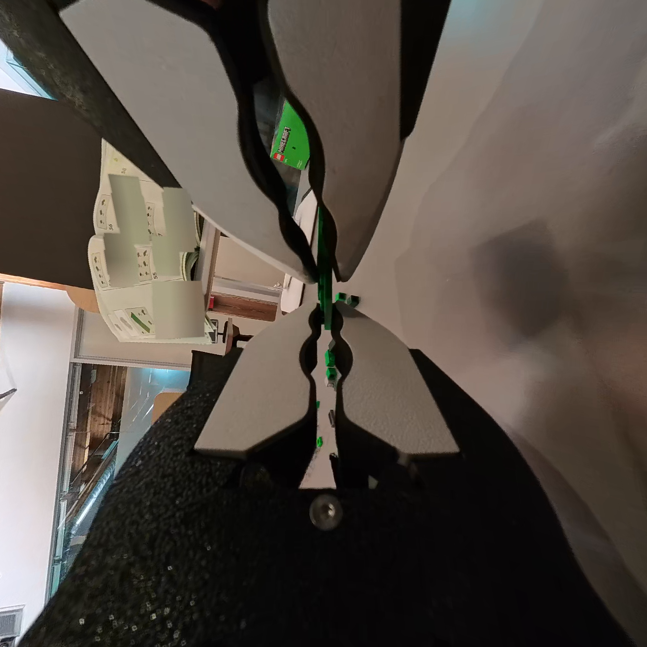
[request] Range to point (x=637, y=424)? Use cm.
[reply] ~8.1 centimeters
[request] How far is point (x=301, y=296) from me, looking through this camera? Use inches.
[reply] ~17.9 inches
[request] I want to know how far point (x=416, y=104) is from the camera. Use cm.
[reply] ~6.7 centimeters
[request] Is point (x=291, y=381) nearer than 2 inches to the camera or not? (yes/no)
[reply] no
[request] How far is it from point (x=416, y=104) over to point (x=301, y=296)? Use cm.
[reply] ~39.3 centimeters
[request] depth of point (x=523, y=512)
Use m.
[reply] ~0.053 meters
